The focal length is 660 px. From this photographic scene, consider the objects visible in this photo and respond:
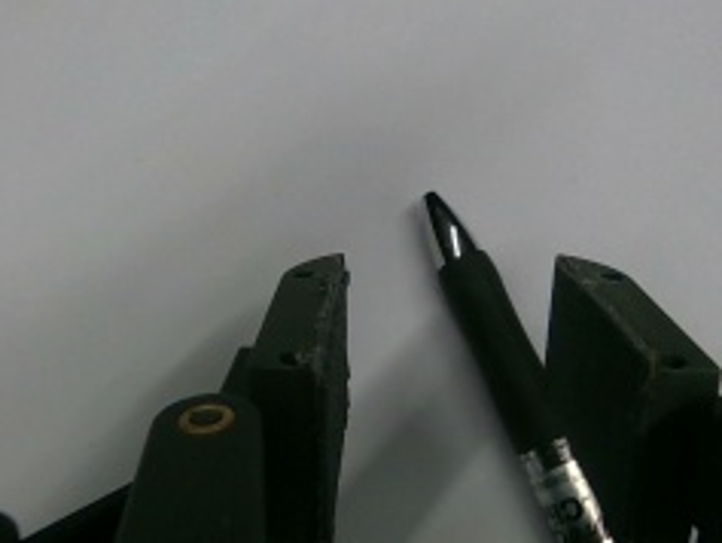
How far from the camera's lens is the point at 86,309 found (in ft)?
0.441

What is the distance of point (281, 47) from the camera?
0.158m

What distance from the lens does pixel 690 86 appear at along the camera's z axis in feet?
0.523

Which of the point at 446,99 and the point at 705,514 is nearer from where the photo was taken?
the point at 705,514

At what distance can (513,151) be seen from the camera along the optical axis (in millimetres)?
151

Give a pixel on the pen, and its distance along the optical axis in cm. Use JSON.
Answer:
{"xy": [507, 358], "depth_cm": 12.4}

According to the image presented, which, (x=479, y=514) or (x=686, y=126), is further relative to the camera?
(x=686, y=126)

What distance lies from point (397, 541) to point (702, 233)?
0.095 meters

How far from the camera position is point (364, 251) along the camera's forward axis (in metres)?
0.141

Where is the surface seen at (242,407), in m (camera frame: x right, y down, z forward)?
(-0.013, 0.015, 0.072)

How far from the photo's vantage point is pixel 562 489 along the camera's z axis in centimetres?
11.7

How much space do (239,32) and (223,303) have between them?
0.223 feet

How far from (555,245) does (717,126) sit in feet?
0.179

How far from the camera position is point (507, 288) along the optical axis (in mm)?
139

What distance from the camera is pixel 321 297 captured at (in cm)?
8.9

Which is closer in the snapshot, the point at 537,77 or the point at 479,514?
the point at 479,514

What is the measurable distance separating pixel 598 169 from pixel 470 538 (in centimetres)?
8.6

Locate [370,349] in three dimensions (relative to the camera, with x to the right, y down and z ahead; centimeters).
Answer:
(0.2, 1.6, 13.4)
